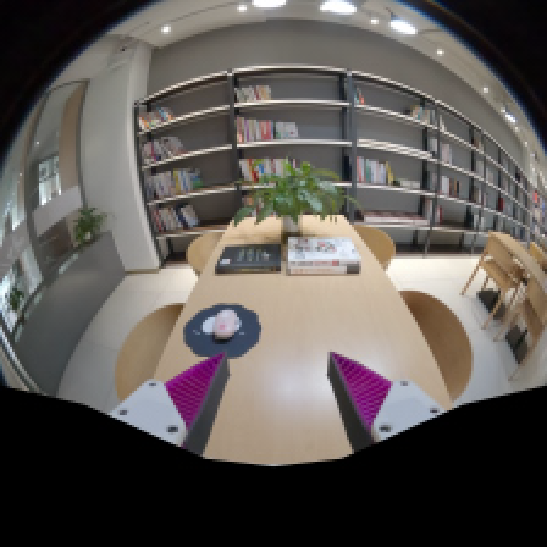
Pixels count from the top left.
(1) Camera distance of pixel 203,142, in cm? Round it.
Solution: 192 cm.
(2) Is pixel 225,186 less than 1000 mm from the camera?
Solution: No.
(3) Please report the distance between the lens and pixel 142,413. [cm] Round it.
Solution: 7 cm.
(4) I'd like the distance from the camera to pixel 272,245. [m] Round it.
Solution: 0.90 m.
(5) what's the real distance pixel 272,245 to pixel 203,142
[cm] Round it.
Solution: 181 cm.
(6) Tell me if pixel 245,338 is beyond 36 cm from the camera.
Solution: Yes.
